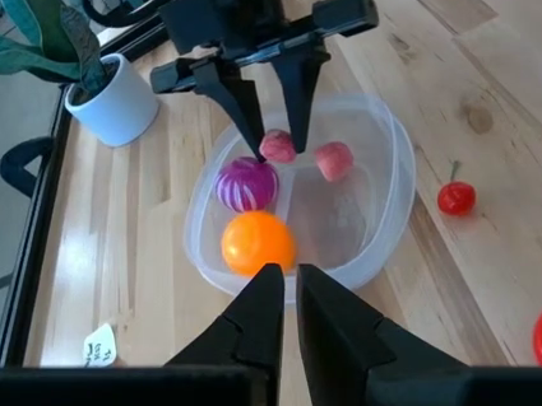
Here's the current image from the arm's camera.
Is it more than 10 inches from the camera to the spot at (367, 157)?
Yes
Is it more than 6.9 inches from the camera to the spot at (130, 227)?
Yes
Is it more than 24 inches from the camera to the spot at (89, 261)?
No
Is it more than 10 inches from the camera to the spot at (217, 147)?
Yes
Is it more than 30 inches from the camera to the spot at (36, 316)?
No
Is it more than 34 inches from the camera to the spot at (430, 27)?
No
